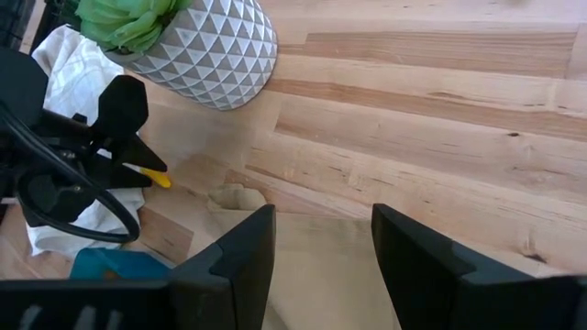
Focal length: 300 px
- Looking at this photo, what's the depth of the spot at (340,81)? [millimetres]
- 296 mm
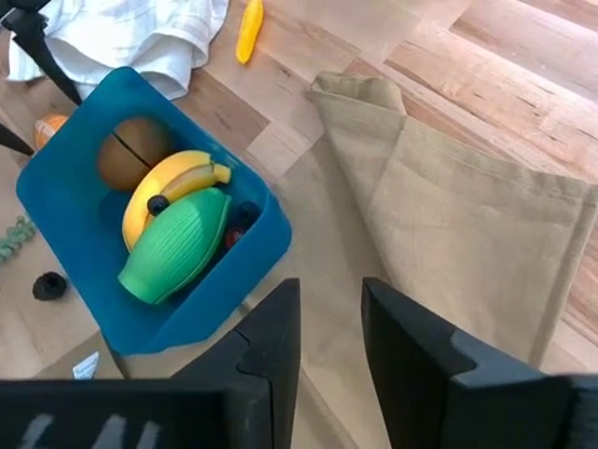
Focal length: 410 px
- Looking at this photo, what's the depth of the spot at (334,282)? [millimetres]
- 267 mm
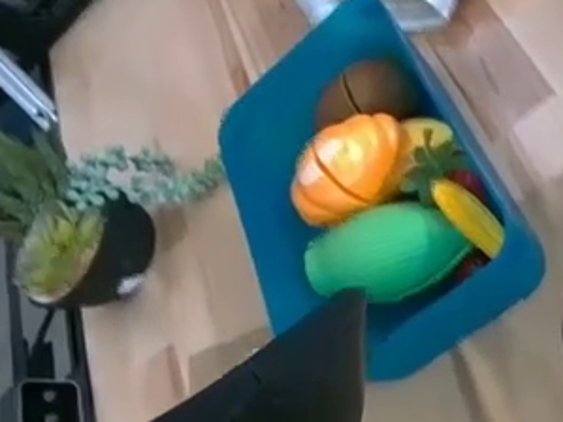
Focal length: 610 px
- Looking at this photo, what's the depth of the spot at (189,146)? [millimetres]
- 513 mm
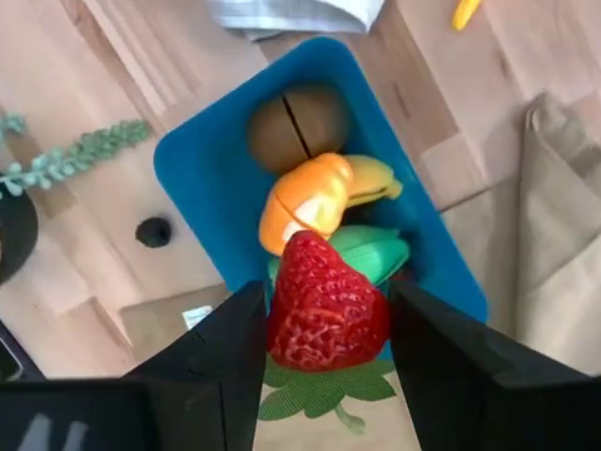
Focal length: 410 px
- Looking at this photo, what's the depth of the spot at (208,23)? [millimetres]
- 266 mm
